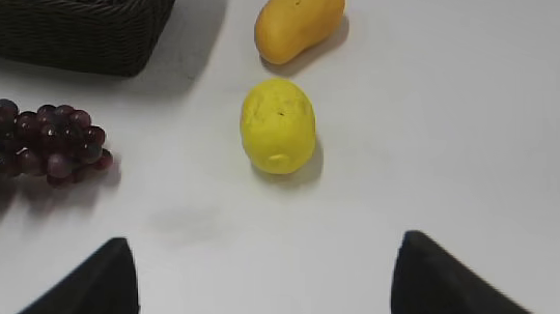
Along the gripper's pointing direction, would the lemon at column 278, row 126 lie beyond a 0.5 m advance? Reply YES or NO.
NO.

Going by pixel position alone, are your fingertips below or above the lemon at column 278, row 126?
Below.

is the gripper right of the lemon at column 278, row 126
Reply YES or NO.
NO.

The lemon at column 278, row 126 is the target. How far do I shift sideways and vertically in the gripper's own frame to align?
Right 0.012 m / down 0.050 m.

